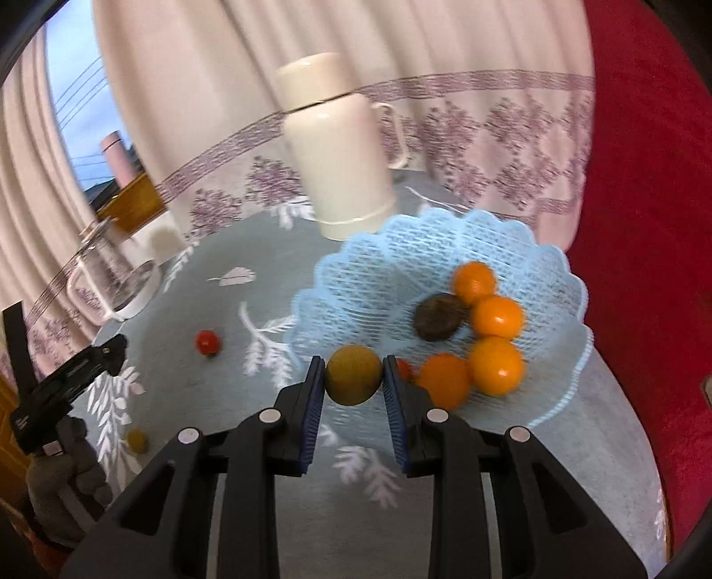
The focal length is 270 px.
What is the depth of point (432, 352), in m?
0.20
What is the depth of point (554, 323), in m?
0.16
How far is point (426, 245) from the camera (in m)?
0.25
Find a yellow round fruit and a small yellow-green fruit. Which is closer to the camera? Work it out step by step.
Yellow round fruit: at (498, 366), depth ≈ 14.6 cm
Small yellow-green fruit: at (354, 369), depth ≈ 11.1 cm
Depths: 11.1 < 14.6
Closer: small yellow-green fruit
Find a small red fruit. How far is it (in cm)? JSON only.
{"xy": [206, 340], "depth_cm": 26.6}
